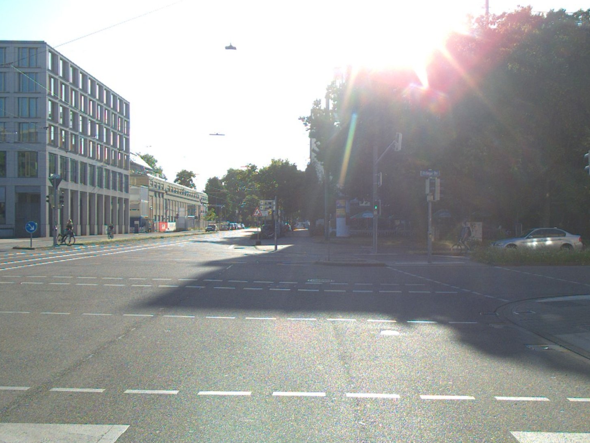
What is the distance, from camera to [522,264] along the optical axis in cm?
2387

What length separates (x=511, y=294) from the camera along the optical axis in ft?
51.0

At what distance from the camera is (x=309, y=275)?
67.2 feet

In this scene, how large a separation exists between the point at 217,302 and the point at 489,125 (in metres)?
31.4

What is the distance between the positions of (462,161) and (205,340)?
36.3 meters

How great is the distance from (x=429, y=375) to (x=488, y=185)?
125 feet

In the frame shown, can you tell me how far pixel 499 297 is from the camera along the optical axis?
15.0 metres

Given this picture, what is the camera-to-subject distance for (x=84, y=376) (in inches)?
272

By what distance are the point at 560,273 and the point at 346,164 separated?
27.7 metres

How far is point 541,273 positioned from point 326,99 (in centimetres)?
3715

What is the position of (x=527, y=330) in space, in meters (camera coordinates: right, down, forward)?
(3.73, 1.67, 10.38)

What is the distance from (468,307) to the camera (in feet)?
43.6

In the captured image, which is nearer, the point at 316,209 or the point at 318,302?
the point at 318,302

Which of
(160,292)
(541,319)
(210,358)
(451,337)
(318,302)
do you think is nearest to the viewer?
(210,358)

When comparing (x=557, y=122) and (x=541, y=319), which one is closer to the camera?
(x=541, y=319)

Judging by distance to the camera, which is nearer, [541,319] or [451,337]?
[451,337]

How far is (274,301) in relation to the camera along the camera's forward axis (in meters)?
13.8

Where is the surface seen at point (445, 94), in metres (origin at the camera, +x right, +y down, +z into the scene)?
(10.16, -8.22, 44.17)

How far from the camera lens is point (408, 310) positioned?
12.7m

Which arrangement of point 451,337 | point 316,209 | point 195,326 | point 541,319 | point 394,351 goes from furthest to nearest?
point 316,209 → point 541,319 → point 195,326 → point 451,337 → point 394,351

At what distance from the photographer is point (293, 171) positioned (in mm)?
77445

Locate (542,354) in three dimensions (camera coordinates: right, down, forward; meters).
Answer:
(3.21, 1.64, 8.37)

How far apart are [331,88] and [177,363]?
149ft
